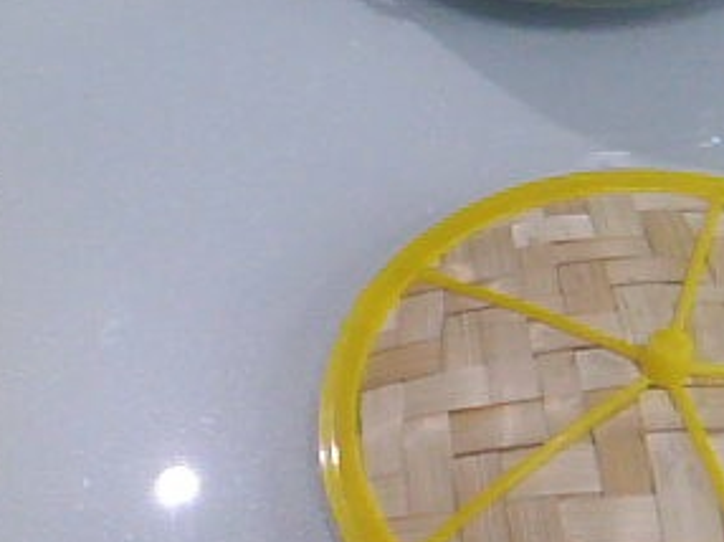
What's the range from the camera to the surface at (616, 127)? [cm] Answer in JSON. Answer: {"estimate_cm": 51.8}
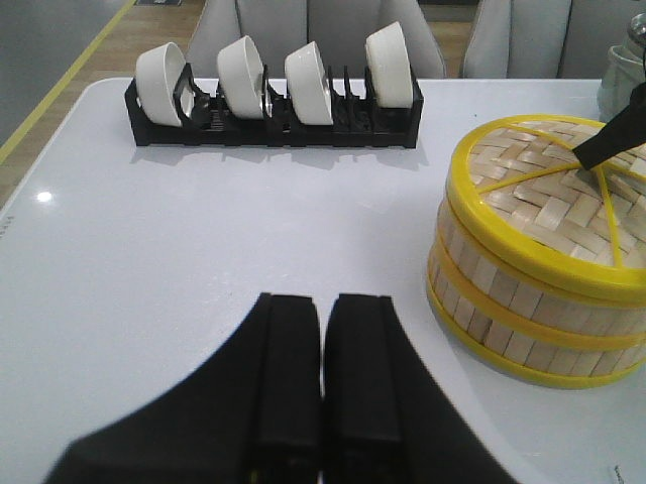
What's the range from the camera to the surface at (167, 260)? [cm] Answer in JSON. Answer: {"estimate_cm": 53.5}
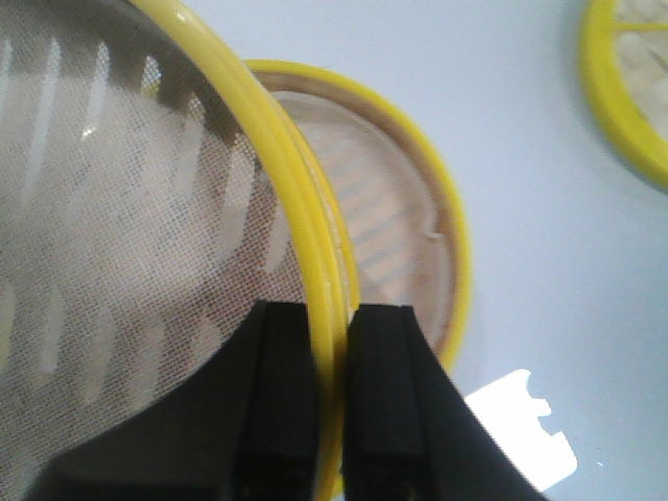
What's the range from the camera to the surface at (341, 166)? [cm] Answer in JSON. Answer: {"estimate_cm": 28.2}
